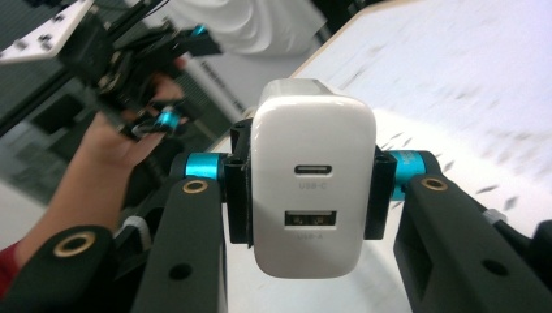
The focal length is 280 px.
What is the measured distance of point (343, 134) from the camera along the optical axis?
72mm

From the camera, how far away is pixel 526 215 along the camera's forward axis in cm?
13.4

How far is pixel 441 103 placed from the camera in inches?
10.48

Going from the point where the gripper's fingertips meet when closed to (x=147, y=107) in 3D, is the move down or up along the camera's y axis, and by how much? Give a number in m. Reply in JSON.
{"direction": "up", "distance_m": 0.049}

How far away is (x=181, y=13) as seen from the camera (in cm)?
134.1

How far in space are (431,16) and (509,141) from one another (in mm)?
285

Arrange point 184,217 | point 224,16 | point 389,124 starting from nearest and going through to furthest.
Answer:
point 184,217 < point 389,124 < point 224,16

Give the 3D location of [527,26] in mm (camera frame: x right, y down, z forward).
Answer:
(239, -122, 266)

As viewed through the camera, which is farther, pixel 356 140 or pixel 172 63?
pixel 172 63

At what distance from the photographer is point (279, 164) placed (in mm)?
73

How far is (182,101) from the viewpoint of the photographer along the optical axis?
8.94 inches

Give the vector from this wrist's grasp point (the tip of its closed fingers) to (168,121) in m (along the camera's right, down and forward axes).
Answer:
(-0.095, -0.034, 0.116)

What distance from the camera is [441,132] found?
24.2 cm

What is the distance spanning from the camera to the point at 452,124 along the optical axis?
24.0 centimetres

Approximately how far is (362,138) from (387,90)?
29.8 cm

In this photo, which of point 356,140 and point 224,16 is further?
point 224,16

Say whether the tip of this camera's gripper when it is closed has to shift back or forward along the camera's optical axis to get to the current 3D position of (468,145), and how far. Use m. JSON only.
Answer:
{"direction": "forward", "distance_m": 0.104}

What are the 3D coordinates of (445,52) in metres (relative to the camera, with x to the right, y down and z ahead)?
(0.192, -0.116, 0.317)

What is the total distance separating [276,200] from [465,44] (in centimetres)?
33.5

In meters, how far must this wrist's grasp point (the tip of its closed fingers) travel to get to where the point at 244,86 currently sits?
1.62

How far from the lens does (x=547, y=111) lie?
0.644ft

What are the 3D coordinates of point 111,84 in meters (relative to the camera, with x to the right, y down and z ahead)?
(-0.152, -0.067, 0.261)

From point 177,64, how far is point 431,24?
34.0 centimetres

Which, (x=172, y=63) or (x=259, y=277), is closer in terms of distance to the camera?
(x=259, y=277)

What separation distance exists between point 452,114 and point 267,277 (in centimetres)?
21.9

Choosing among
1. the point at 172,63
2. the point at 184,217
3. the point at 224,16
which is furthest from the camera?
the point at 224,16

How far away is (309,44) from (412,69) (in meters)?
1.27
